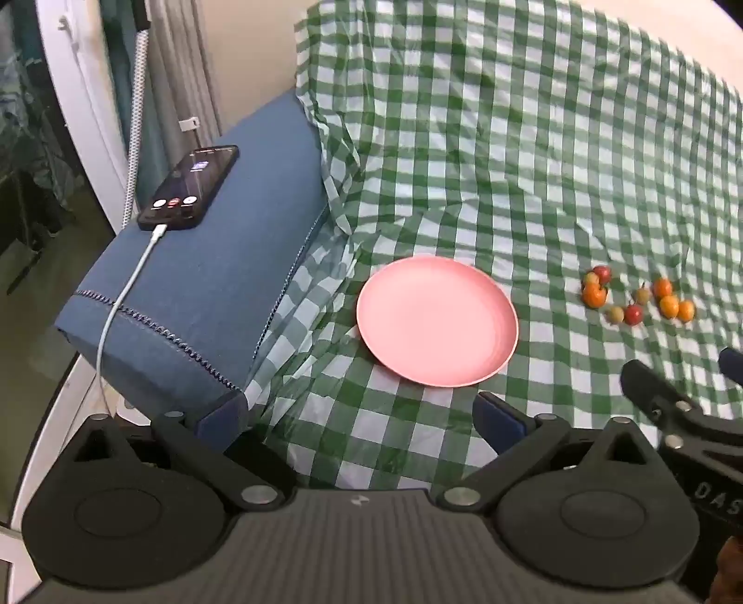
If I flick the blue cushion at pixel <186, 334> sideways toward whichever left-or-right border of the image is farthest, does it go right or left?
Right.

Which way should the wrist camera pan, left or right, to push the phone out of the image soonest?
Right.

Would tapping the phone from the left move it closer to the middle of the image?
Yes.

